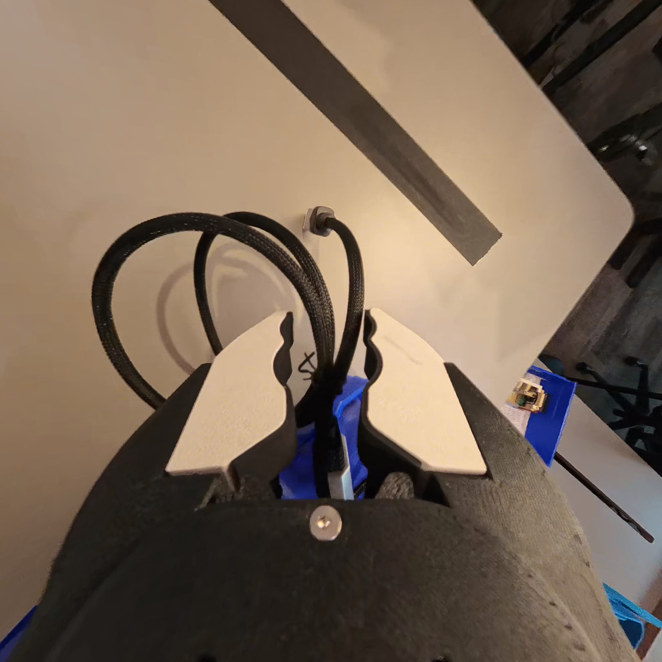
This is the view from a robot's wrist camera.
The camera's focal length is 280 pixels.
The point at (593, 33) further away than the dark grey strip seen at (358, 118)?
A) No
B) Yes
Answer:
B
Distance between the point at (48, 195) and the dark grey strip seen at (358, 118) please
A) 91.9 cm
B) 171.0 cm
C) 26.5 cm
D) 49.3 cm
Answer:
C
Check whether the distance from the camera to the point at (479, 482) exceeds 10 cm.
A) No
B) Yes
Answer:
A
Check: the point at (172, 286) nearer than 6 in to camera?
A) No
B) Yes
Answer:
A
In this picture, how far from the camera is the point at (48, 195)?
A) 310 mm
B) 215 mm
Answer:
B
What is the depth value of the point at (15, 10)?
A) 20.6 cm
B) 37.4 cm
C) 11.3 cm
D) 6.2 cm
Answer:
A
